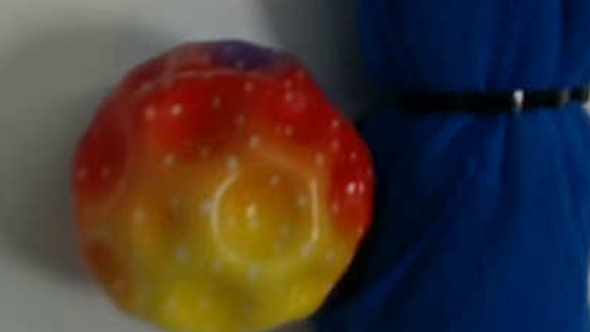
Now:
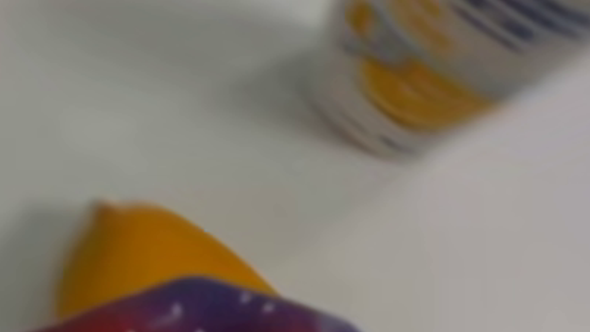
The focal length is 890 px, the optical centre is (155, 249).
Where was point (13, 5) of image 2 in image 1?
out of view
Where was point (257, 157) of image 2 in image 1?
out of view
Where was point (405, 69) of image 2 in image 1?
out of view
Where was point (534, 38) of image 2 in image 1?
out of view
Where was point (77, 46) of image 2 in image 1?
out of view
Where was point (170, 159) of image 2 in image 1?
out of view
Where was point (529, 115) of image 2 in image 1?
out of view
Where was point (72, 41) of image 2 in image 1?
out of view
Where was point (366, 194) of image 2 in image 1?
out of view
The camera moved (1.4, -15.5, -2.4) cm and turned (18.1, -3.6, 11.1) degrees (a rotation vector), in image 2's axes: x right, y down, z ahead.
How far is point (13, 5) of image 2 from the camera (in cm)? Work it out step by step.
In image 1: out of view, so can't triangulate
Depth by eye ≈ 29.6 cm
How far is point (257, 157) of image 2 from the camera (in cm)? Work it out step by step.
In image 1: out of view, so can't triangulate
Depth by eye ≈ 29.5 cm
